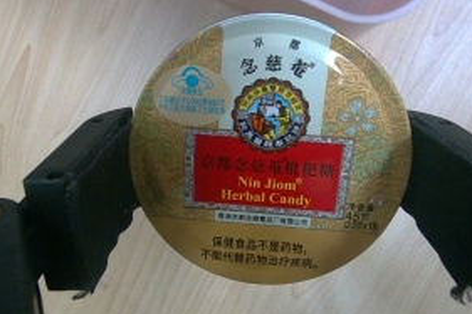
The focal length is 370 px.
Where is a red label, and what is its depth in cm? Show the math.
Position in the image: (242, 175)
Opposite edges: (193, 167), (340, 177)
Size in the image = sqrt((340 - 193)^2 + (177 - 167)^2) = 147 px
Actual size: about 3.5 cm
Distance from the camera = focal length * actual size / size in the image = 370 * 3.5 / 147 = 8.8 cm
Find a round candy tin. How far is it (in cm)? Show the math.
Position in the image: (269, 138)
Opposite edges: (131, 148), (410, 148)
Size in the image = 410 - 131 = 279 px
Actual size: about 6.6 cm
Distance from the camera = focal length * actual size / size in the image = 370 * 6.6 / 279 = 8.8 cm
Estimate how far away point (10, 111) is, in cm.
30.7
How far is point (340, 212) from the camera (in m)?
0.088
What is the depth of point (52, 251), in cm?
6.8
